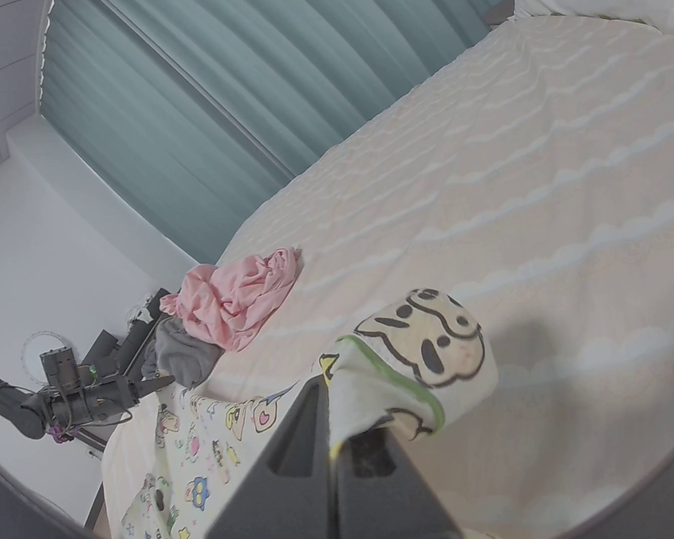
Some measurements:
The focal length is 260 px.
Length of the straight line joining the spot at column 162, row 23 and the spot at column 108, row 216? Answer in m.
1.8 m.
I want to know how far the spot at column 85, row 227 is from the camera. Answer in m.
1.8 m.
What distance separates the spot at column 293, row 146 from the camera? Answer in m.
1.4 m.
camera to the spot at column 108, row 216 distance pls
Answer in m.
1.9 m.
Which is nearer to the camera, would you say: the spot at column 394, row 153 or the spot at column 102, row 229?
The spot at column 394, row 153.
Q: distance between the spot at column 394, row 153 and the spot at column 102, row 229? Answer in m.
2.7 m.
